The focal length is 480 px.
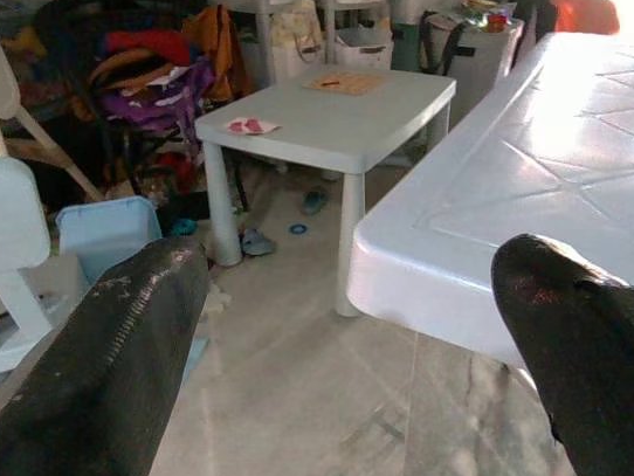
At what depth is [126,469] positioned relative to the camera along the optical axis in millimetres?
66

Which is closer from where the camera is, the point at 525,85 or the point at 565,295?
the point at 565,295

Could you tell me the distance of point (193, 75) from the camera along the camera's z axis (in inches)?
54.66

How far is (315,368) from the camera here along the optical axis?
1.044 metres

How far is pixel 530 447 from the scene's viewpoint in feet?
2.880

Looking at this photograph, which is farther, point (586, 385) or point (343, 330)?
point (343, 330)

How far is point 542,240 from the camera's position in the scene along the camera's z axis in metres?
0.093

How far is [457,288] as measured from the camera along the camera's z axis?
0.219m

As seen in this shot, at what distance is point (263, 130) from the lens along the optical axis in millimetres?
1105

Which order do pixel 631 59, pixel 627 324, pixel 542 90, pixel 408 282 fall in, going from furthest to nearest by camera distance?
pixel 631 59 → pixel 542 90 → pixel 408 282 → pixel 627 324

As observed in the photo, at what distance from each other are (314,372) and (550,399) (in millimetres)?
991

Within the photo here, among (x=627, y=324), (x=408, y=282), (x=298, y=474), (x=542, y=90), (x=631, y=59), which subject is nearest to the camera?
(x=627, y=324)

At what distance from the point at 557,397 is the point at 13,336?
92.3 centimetres

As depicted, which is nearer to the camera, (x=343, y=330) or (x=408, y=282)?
(x=408, y=282)

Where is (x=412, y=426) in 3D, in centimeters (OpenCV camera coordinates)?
(18.5, 36.5, 92.2)

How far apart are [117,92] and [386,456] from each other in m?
1.159

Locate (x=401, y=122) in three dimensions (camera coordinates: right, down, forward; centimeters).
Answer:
(20.4, -27.7, 114.0)

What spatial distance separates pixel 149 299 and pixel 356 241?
17.7cm

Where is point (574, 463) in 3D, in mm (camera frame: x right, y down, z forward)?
(41, 36, 75)

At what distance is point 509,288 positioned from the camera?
94 millimetres

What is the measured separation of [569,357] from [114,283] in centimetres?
7.2

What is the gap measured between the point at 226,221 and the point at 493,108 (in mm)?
933

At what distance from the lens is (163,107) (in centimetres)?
132.7
